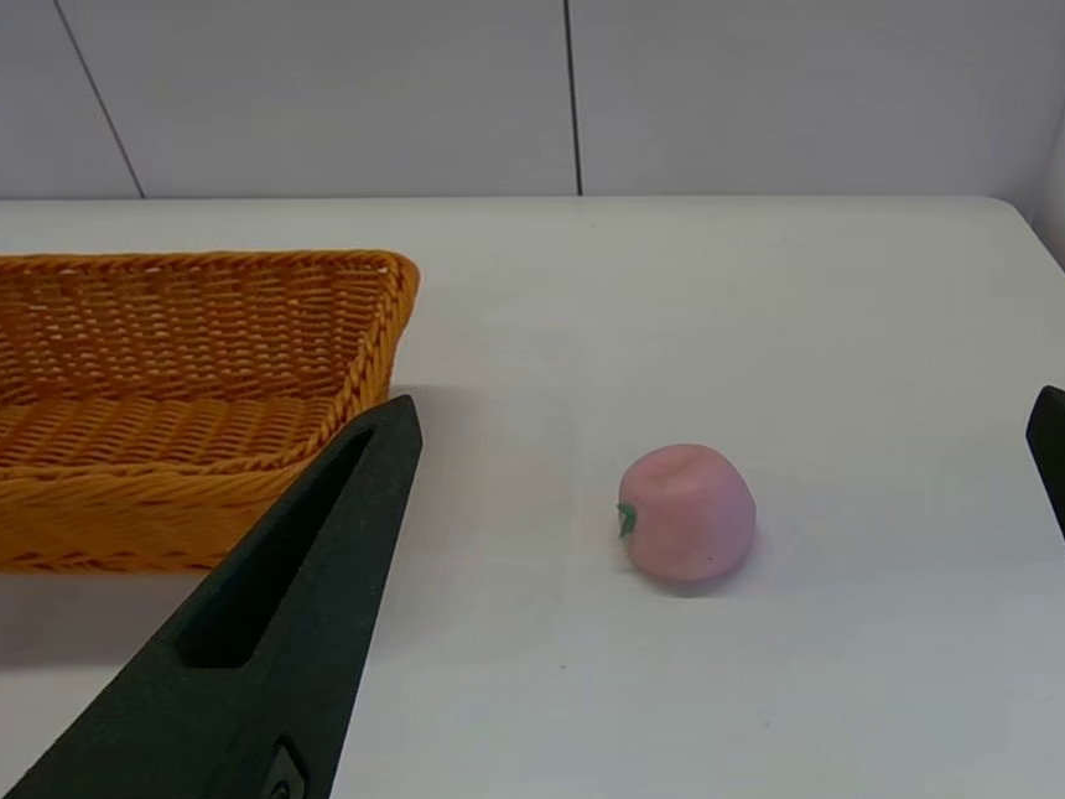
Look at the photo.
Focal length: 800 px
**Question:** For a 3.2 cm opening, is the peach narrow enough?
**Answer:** no

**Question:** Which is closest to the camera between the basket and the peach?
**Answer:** the peach

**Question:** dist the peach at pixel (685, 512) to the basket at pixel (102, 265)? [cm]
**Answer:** 34.4 cm

